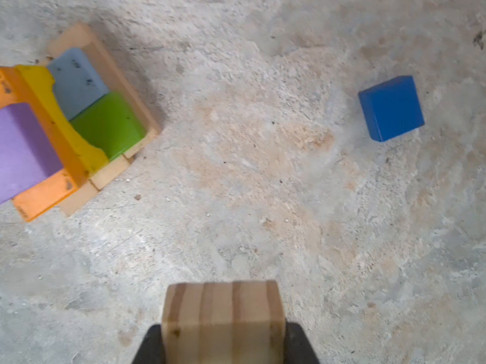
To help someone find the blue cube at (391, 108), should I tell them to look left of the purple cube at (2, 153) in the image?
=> no
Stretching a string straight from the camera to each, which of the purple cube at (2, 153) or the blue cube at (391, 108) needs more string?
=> the blue cube
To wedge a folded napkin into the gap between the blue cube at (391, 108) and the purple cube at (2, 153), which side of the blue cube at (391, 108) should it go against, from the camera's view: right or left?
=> left
